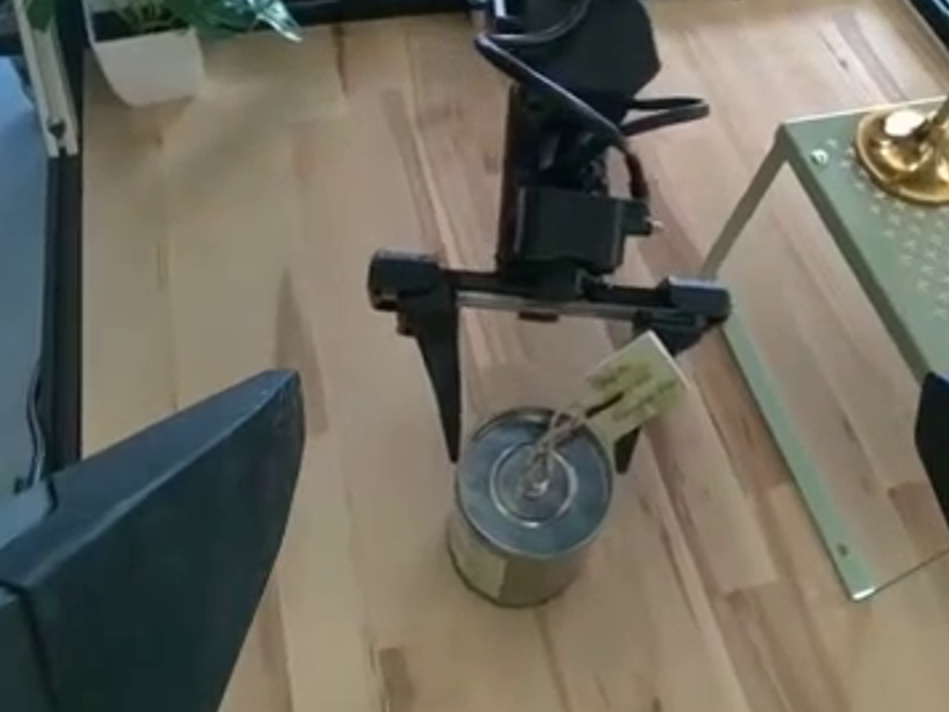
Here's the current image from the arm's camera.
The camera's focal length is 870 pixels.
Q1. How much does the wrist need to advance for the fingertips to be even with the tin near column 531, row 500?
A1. About 243 mm, forward only.

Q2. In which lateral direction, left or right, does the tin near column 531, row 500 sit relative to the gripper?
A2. Left, no doubt.

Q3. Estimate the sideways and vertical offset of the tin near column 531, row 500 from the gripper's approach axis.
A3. It's 19 mm to the left and 196 mm down in the gripper's frame.

